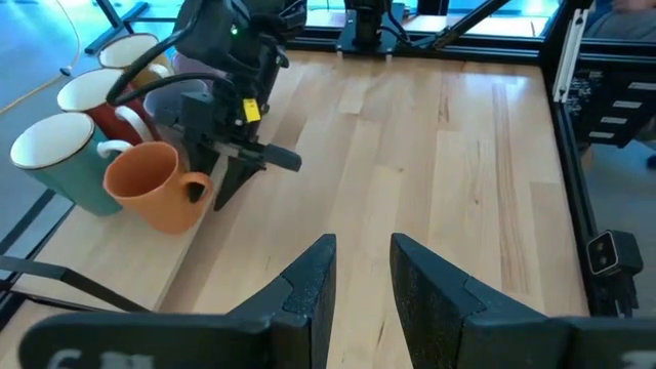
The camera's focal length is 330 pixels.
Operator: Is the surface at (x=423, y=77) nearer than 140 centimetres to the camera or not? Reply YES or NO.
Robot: YES
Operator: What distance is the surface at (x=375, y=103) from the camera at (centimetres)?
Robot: 64.2 centimetres
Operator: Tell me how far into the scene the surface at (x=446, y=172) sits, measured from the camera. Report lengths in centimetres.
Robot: 52.7 centimetres
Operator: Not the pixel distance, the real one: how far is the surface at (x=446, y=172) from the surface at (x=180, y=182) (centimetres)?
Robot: 38.6 centimetres
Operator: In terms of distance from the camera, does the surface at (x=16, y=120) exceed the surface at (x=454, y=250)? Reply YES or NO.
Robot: YES
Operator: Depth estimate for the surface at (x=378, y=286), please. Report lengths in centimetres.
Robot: 42.7 centimetres
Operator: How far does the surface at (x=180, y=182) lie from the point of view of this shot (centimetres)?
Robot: 39.2 centimetres
